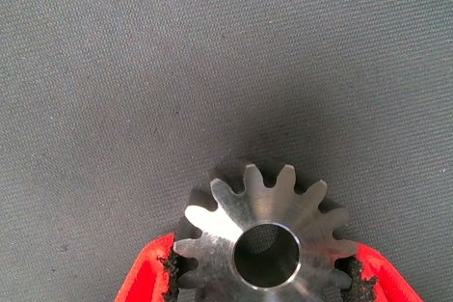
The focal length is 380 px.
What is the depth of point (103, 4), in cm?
10.2
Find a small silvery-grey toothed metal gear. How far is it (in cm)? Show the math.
Position in the image: (263, 288)
Edge pixels: (187, 238), (333, 265)
Span in pixels = √((333 - 187)² + (265 - 238)²) = 148 px
Actual span ≈ 3.4 cm
Depth = focal length · actual span / span in pixels = 380 · 3.4 / 148 = 8.7 cm
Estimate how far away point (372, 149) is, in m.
0.11
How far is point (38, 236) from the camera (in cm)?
10.5
